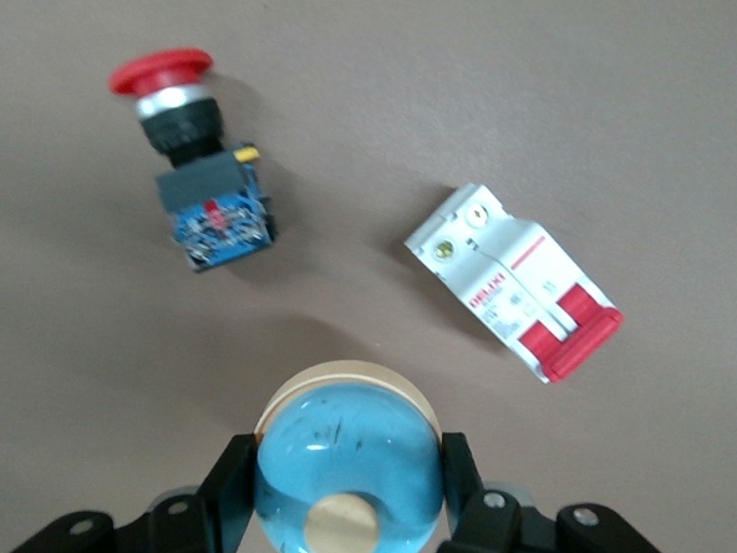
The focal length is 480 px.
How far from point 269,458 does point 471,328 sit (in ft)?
0.404

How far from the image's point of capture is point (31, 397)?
0.222 meters

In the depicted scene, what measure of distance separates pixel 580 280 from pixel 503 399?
98 mm

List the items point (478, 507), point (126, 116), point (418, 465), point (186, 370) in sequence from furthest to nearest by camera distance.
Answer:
point (186, 370) > point (126, 116) > point (418, 465) > point (478, 507)

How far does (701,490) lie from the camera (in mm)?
250

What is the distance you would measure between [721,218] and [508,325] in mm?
142

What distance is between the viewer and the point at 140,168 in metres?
0.205

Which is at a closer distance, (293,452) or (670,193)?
(293,452)

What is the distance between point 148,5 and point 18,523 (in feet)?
0.805

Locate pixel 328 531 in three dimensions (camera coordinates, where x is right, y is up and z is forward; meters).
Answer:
(-0.010, -0.065, 0.121)

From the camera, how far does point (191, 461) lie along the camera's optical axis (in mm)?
233

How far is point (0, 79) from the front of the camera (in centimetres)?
19.5

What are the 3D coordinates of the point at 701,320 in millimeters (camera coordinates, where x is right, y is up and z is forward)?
(164, -22, 231)

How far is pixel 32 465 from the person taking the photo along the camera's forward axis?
0.752ft

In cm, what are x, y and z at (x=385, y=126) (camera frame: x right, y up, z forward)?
(0.7, 6.4, 20.6)

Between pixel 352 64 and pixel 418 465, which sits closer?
pixel 418 465

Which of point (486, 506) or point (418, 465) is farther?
point (418, 465)

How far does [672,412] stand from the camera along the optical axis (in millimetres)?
240

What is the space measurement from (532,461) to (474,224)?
5.48 inches

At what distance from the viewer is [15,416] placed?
22.4 cm

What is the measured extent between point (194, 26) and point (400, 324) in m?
0.152

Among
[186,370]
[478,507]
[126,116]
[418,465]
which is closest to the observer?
[478,507]

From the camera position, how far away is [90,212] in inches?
8.16
